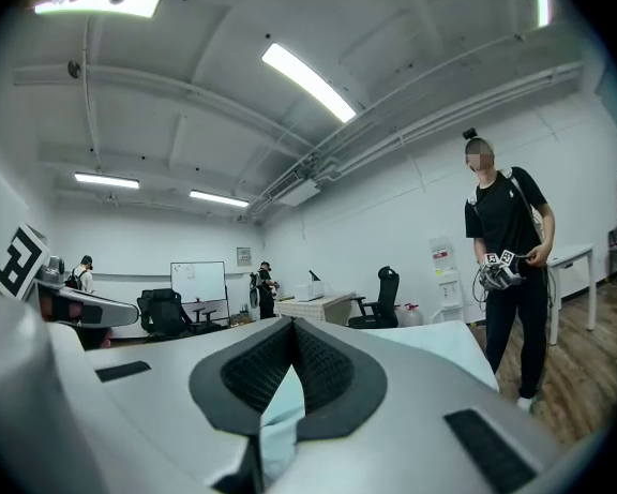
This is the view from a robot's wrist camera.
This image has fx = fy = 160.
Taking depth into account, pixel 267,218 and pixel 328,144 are 2.94 m apart.
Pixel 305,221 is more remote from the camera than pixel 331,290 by 0.61 m.
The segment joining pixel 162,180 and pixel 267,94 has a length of 2.59 m.
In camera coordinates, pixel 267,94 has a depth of 1.67 m.
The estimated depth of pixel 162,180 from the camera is 2.36 m.
